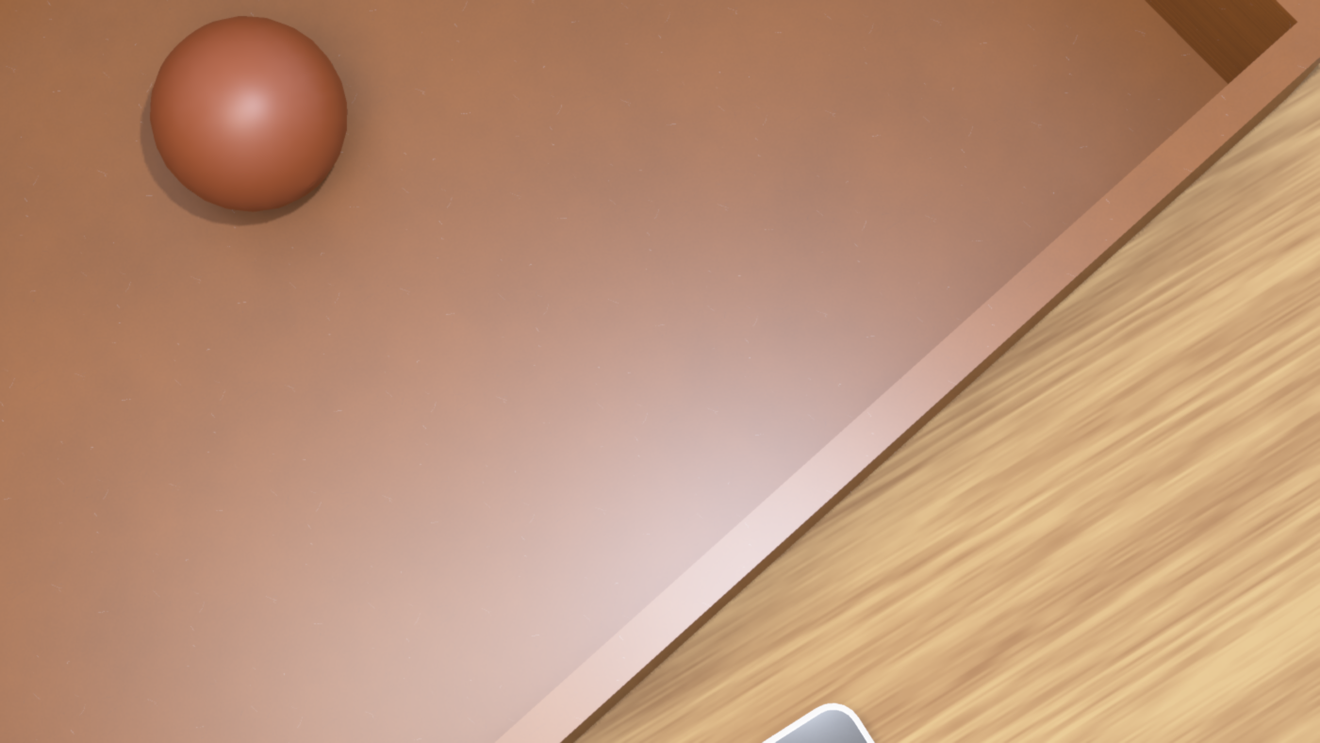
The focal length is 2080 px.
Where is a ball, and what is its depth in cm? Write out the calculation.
Location: (248, 113)
Opposite edges: (150, 114), (346, 114)
Size in the image = 346 - 150 = 196 px
Actual size ≈ 6.5 cm
Distance from the camera = focal length · actual size / size in the image = 2080 · 6.5 / 196 = 69.0 cm
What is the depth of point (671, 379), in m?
0.732
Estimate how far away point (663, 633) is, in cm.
64.3
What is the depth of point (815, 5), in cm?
75.9
